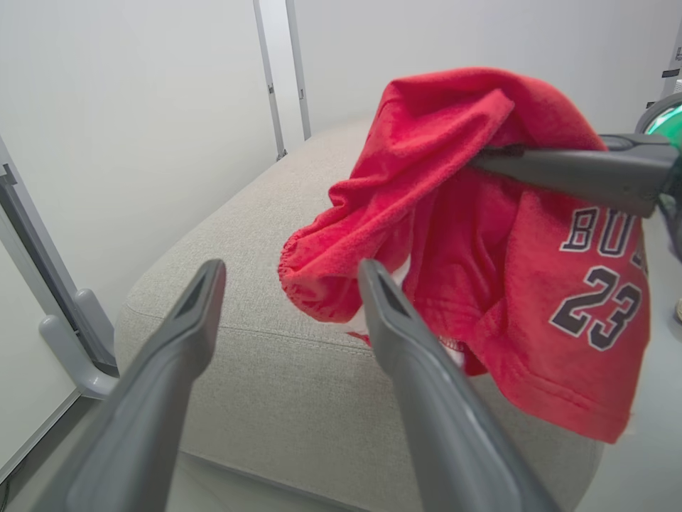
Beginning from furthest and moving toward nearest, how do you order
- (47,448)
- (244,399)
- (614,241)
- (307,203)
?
(47,448) > (307,203) > (244,399) > (614,241)

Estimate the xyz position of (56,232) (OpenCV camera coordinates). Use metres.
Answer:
(-0.513, -0.041, 0.565)

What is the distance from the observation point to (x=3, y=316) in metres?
0.49

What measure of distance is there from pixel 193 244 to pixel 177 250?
2.8 cm

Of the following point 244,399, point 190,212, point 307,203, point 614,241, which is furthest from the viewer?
point 190,212

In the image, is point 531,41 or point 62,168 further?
point 531,41

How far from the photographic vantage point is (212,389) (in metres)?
0.37

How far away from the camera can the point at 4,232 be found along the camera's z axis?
48.3 centimetres

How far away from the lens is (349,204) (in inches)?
6.32

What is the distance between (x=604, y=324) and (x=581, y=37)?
4.035 feet

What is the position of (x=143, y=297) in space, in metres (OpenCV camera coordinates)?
(-0.250, 0.053, 0.417)

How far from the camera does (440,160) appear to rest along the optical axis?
14.3 cm

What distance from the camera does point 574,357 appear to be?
0.15 meters

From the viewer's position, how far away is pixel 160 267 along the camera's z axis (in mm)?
464

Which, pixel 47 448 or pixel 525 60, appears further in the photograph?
pixel 525 60

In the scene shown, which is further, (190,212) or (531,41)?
(531,41)

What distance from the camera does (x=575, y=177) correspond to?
0.485 feet

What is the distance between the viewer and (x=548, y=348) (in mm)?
152

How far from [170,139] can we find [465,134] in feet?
2.90

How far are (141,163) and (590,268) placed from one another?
84.7 cm

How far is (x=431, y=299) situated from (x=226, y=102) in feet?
3.63

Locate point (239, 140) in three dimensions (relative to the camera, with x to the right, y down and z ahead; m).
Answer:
(-0.349, -0.401, 1.159)

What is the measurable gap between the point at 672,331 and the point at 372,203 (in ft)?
2.84
